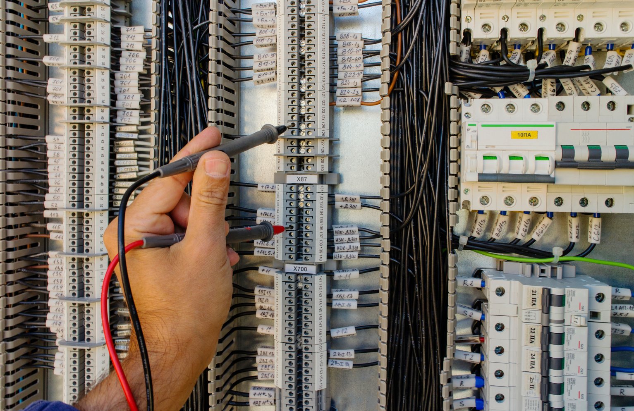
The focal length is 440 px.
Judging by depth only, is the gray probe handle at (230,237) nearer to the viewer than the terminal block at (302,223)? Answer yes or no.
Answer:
Yes.
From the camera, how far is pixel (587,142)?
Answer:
13 inches.
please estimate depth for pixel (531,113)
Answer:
13 inches.
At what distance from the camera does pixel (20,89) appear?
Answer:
16 inches.
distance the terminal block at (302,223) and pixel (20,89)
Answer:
11 inches.
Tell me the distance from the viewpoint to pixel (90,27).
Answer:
14 inches.
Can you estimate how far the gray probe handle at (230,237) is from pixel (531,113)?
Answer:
10 inches.
